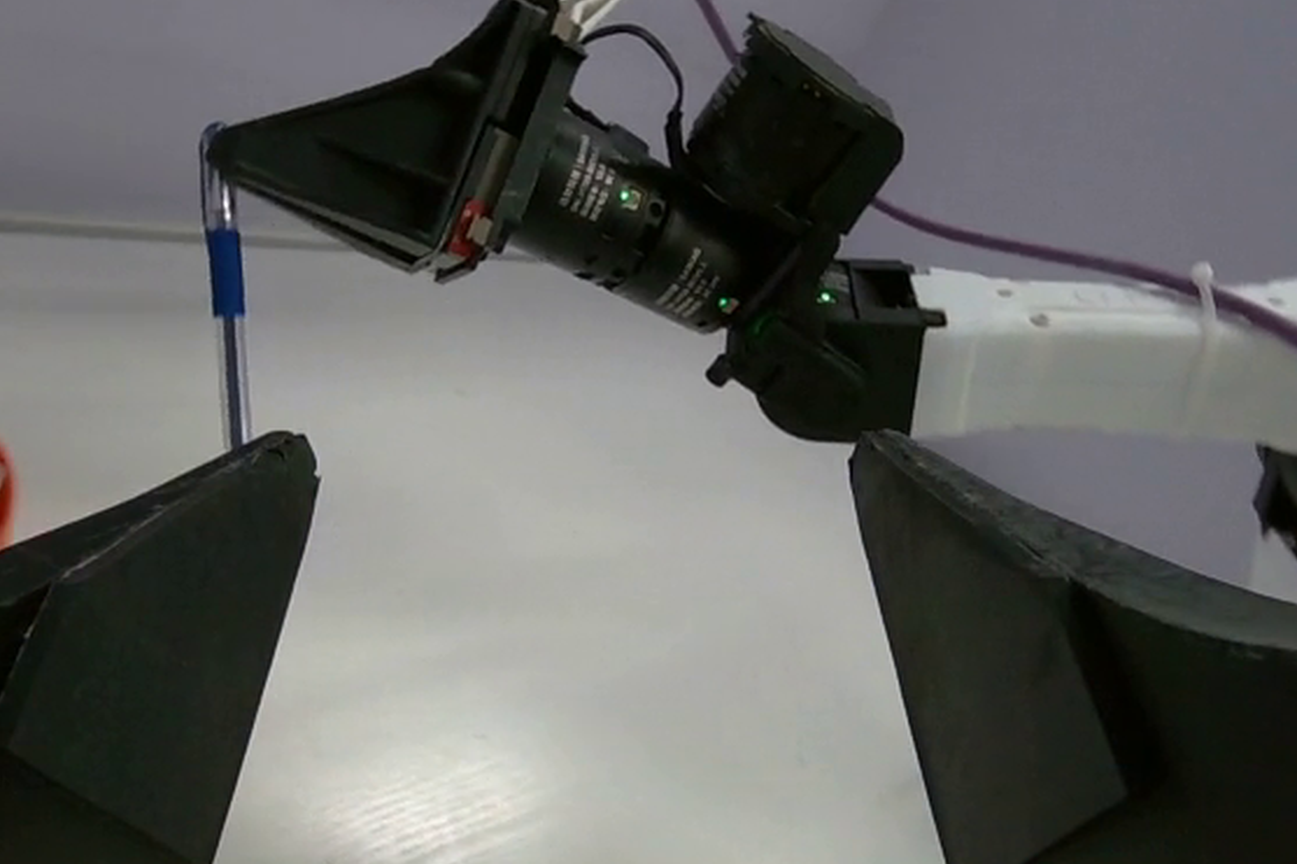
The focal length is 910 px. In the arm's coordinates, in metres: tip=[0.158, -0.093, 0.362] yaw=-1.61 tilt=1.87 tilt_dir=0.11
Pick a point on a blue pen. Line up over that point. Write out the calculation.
Blue pen: at (220, 201)
Going straight down, the gripper lands: below the picture
Error right in the picture ≈ -0.105 m
Error up in the picture ≈ 0.159 m
Picture right, in the arm's axes = (cos(yaw), sin(yaw)) = (cos(-1.61), sin(-1.61)) = (-0.039, -0.999)
Picture up, in the arm's axes = (-sin(yaw), cos(yaw)) = (0.999, -0.039)
Move = error right × picture right + error up × picture up = -0.105 × (-0.039, -0.999) + 0.159 × (0.999, -0.039) = (0.163, 0.099) m
Target = tip + move = (0.158, -0.093) + (0.163, 0.099) = (0.321, 0.006) m
Distance to move = √(0.163² + 0.099²) = 0.191 m
Already lined up (within 0.02 m)? 0.191 ≥ 0.02, so no
